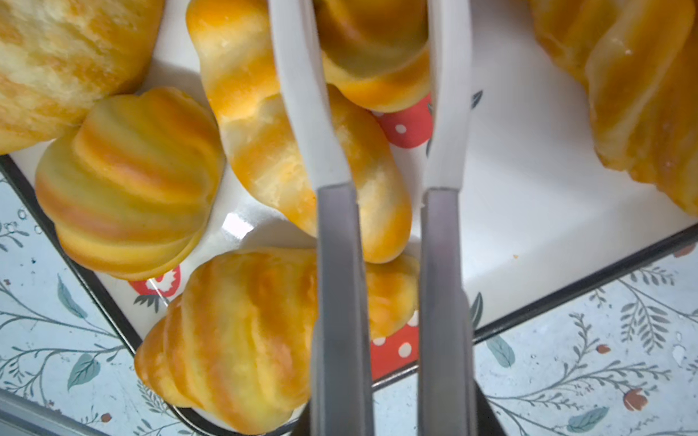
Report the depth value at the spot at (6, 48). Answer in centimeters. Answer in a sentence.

By my estimate, the spot at (6, 48) is 15.7cm from the camera.

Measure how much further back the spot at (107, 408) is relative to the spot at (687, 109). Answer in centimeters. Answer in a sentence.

Along the optical axis, the spot at (107, 408) lies beyond the spot at (687, 109) by 16.6cm.

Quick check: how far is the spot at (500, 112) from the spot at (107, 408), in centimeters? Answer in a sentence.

A straight line from the spot at (500, 112) to the spot at (107, 408) would be 29.2cm long.

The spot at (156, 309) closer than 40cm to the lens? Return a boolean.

true

